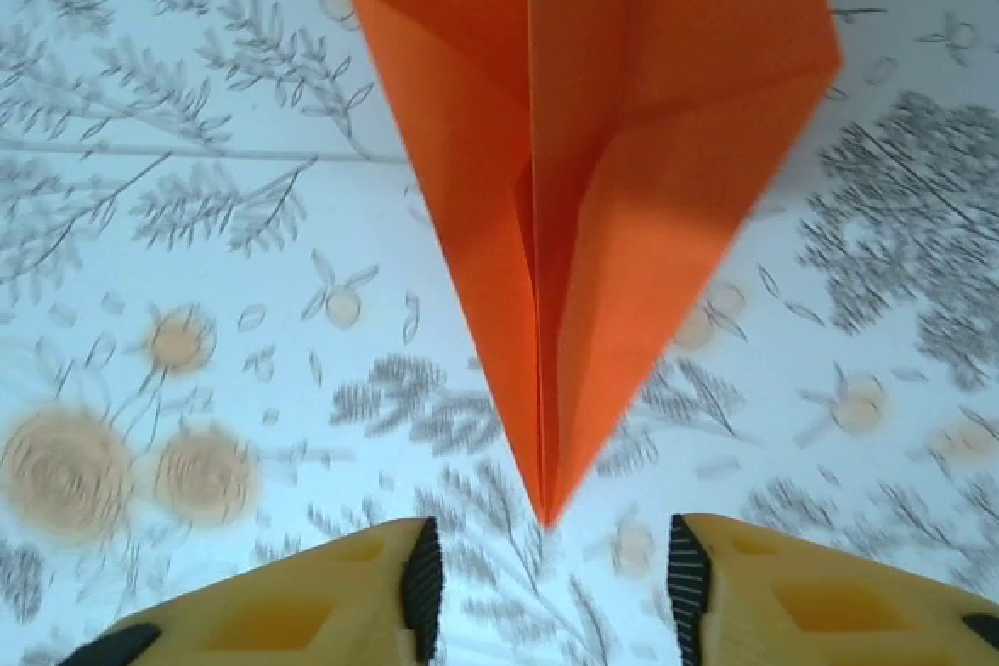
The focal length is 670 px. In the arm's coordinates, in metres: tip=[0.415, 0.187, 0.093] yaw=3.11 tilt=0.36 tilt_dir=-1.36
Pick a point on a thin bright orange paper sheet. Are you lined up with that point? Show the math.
Thin bright orange paper sheet: at (605, 60)
Going straight down, the gripper lands at: (577, 418)
Error right in the picture ~ 0.008 m
Error up in the picture ~ 0.077 m
Picture right, in the arm's axes = (cos(yaw), sin(yaw)) = (cos(3.11), sin(3.11)) = (-1.000, 0.032)
Picture up, in the arm's axes = (-sin(yaw), cos(yaw)) = (-0.032, -1.000)
Move = error right * picture right + error up * picture up = 0.008 * (-1.000, 0.032) + 0.077 * (-0.032, -1.000) = (-0.010, -0.077) m
New position = tip + move = (0.415, 0.187) + (-0.010, -0.077) = (0.405, 0.110) m
Length of the move = sqrt((-0.010)**2 + (-0.077)**2) = 0.078 m
Lined up (within 0.02 m)? 0.078 >= 0.02, so no
